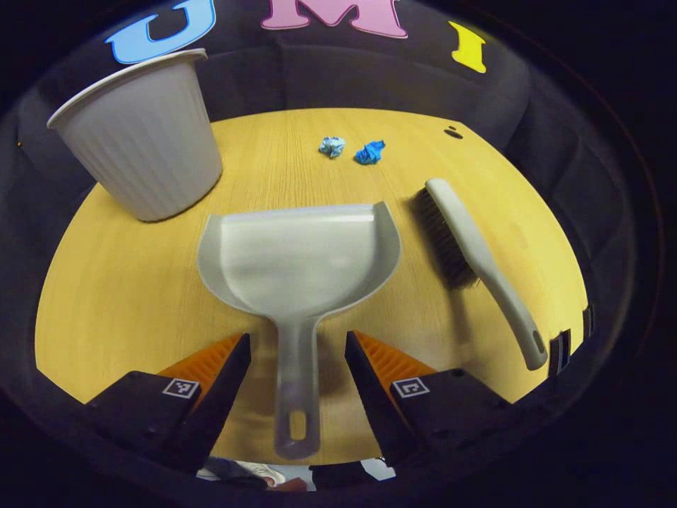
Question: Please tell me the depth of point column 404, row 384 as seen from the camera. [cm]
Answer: The z-distance from the camera to point column 404, row 384 is 7.7 cm.

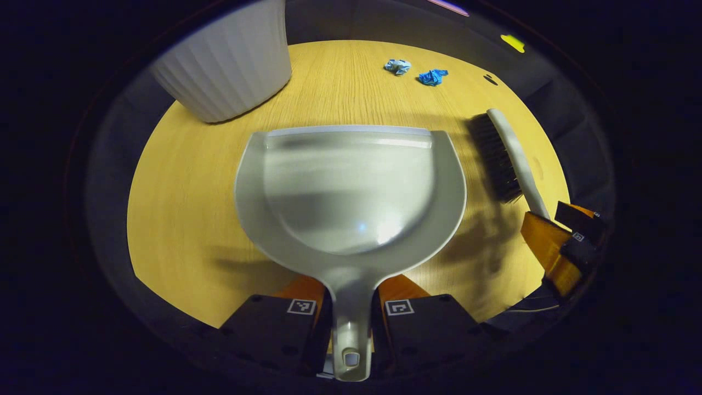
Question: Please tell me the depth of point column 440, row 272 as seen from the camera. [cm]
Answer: The z-distance from the camera to point column 440, row 272 is 14.6 cm.

